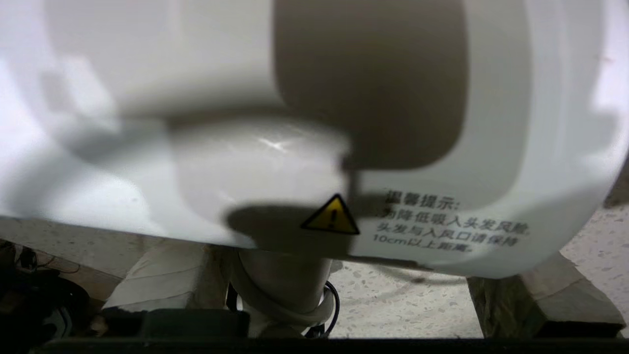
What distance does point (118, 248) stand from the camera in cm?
15.9

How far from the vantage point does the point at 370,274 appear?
0.558 ft

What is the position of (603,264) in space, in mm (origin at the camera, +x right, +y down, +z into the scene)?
(148, 45, 163)

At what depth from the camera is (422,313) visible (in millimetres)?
193

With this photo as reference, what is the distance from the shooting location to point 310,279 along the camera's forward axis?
0.118 m

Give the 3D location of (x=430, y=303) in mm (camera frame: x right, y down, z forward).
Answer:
(66, 74, 187)

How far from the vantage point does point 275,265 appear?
0.113 metres

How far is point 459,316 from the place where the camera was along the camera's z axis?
0.195m

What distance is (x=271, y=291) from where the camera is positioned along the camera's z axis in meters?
0.116

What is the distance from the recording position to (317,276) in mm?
119

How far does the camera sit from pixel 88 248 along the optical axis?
0.159 metres

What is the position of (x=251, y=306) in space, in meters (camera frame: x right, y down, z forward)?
(-0.025, 0.047, 0.116)
